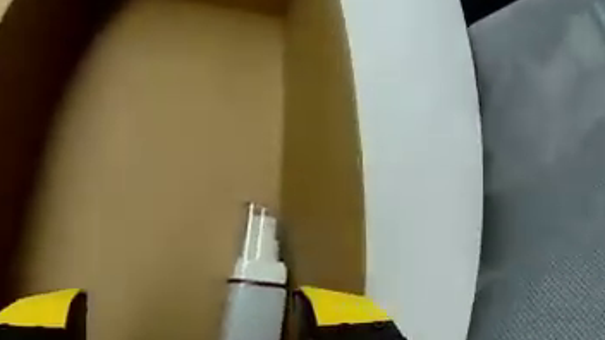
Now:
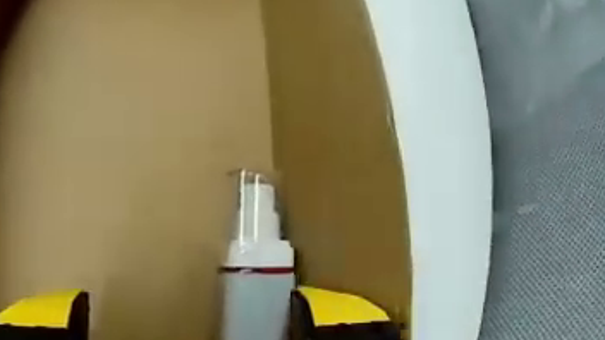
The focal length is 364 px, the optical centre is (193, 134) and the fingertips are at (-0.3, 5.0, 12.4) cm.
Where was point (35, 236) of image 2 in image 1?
[76, 246]
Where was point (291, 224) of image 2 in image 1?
[289, 251]
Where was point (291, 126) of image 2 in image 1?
[295, 171]
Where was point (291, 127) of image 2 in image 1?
[295, 172]
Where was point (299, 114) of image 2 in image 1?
[302, 162]
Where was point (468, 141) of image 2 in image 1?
[461, 196]
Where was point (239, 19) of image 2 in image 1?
[263, 79]
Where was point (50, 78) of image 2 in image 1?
[103, 116]
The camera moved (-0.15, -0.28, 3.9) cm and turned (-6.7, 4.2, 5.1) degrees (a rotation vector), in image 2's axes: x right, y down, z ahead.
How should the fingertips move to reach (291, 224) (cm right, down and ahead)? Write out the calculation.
In image 1: (289, 251)
Lens distortion: too large to triangulate
Depth by eye: about 15.3 cm
Right of the camera: about 4.3 cm
Down from the camera: about 3.9 cm
Offset = (right, down, depth) - fingertips = (4.3, 3.9, 15.3) - (-0.3, 5.0, 12.4) = (4.6, -1.1, 2.9) cm
Between the fingers? no
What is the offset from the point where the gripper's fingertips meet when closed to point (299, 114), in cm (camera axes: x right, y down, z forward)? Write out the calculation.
In image 1: (302, 162)
Lens distortion: small
Corrected for the turn = (302, 162) rotated by (6.7, -4.2, -5.1) degrees = (274, 111)
Shift in x = 274 - 299 = -25 px
Pixels from centre = 274 - 193 = 81 px
Depth = (focal length * move right - pixels from centre * move ahead) / shift = (364 * (-0.15) - 81 * 3.9) / (-25) = (-54.6 - 315.9) / (-25) = -370.5 / (-25) = 14.8 cm
Right of the camera = (x - centre x) * depth / focal length = (299 - 193) * 14.8 / 364 = 4.3 cm
Down from the camera = (y - centre y) * depth / focal length = (114 - 134) * 14.8 / 364 = -0.8 cm
Offset = (right, down, depth) - fingertips = (4.3, -0.8, 14.8) - (-0.3, 5.0, 12.4) = (4.6, -5.8, 2.4) cm
Between the fingers? no
